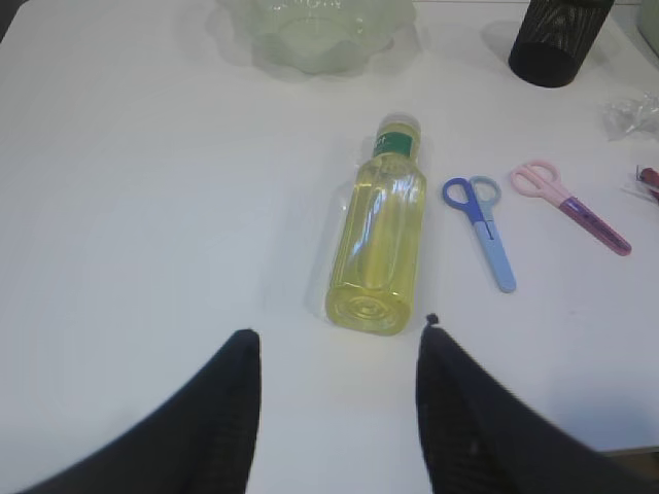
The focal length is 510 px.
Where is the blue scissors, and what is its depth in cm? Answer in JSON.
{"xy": [477, 208], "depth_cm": 45.7}
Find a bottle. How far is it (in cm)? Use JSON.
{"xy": [369, 298], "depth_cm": 34.9}
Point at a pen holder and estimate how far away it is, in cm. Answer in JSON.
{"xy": [559, 30], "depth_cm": 53.4}
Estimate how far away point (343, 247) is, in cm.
37.1
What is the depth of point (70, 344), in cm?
36.4
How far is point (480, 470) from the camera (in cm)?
7.8
